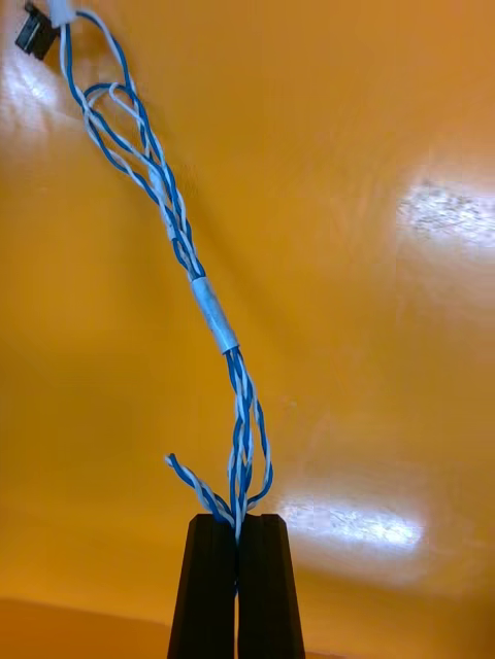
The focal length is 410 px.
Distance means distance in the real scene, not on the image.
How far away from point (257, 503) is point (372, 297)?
9.1 cm

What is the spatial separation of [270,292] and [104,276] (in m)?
0.05

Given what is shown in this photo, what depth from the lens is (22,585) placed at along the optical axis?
16.9 cm

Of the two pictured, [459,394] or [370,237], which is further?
[459,394]

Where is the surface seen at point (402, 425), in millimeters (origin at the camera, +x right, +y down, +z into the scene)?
(62, 37, 154)

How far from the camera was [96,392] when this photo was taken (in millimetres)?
143

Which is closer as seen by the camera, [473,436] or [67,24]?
[67,24]

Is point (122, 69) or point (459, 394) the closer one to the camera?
point (122, 69)

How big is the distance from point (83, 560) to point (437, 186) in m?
0.19

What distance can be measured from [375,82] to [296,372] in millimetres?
93

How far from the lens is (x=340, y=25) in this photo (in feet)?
0.37

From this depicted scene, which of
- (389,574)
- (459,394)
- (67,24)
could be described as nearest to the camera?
(67,24)

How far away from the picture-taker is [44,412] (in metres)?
0.14

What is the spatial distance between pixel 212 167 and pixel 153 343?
0.06 meters

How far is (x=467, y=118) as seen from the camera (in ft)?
0.40

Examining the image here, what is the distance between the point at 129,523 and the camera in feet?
0.53

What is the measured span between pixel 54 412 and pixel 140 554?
0.07 meters

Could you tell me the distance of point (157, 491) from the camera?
15.8 centimetres

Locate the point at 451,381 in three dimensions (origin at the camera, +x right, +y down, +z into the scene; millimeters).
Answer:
(78, 19, 149)

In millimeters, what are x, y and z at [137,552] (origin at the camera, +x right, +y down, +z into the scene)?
(-42, 92, 167)

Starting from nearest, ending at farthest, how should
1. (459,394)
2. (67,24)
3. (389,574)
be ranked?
(67,24) → (459,394) → (389,574)

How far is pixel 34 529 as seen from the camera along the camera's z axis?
16.0cm

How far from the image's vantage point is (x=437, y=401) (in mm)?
152
